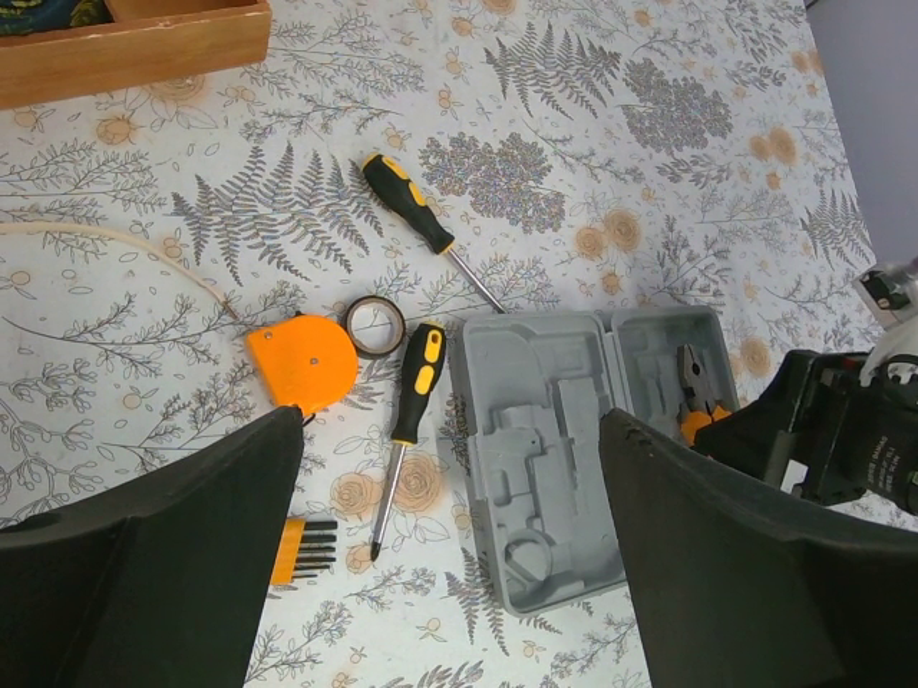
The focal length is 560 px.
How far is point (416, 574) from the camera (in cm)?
35.8
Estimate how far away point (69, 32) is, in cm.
29.5
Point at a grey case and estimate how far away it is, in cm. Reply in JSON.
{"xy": [540, 376], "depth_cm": 41.6}
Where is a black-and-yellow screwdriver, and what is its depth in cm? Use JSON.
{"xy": [425, 354], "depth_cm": 36.5}
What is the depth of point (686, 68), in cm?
58.0
